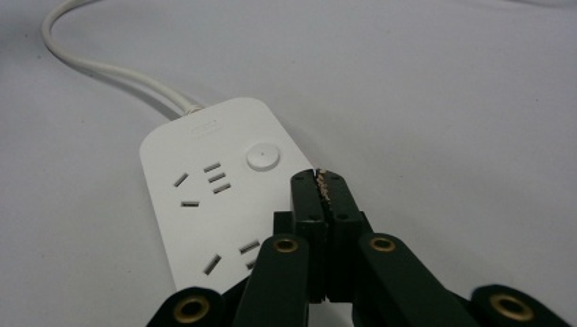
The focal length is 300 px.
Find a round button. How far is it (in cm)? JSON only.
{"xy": [263, 156], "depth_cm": 13.1}
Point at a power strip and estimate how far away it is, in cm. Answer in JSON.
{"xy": [223, 157], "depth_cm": 13.4}
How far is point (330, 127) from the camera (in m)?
0.186
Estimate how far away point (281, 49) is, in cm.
24.2
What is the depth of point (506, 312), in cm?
5.1
